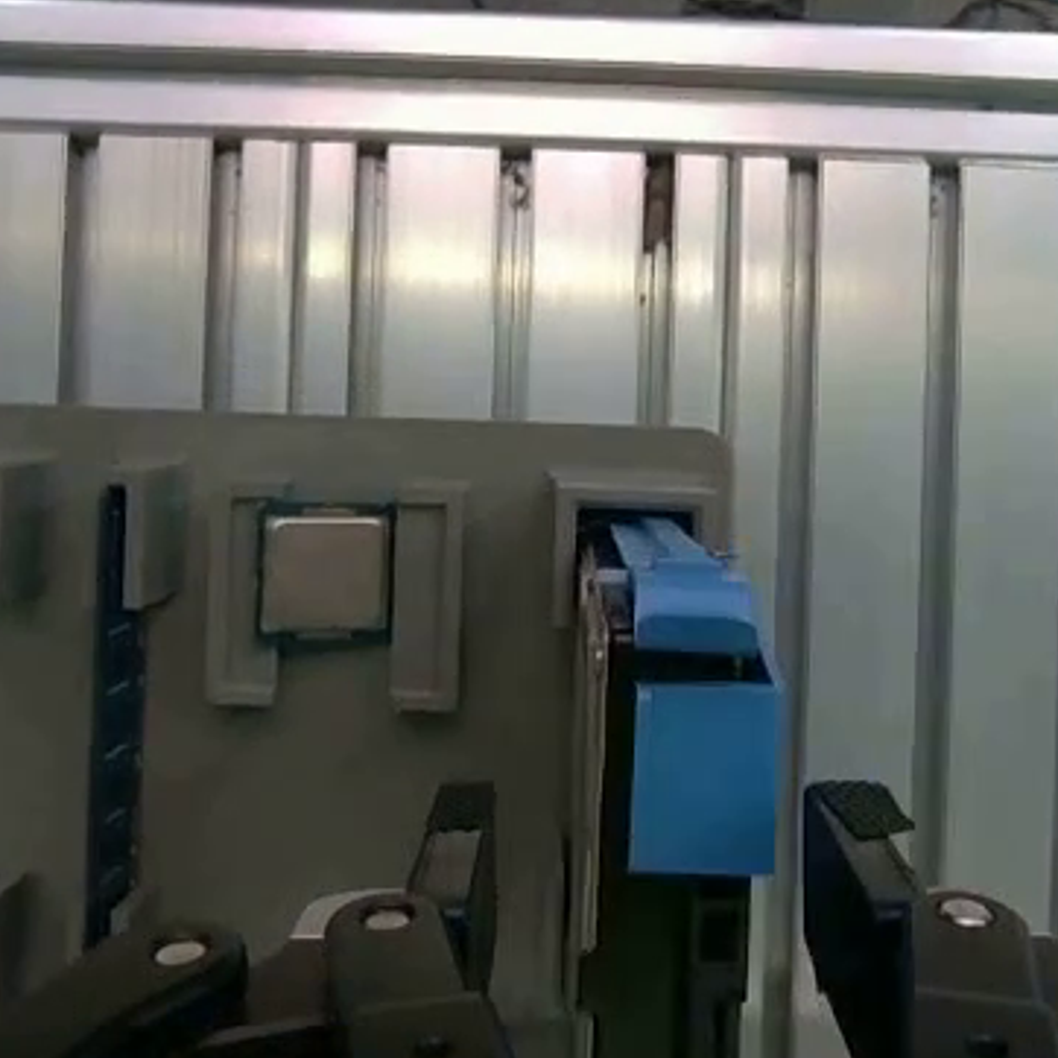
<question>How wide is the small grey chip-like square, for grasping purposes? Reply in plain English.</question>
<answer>I'd estimate 0.031m.</answer>
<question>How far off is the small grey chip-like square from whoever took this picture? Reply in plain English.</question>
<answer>About 0.301m.</answer>
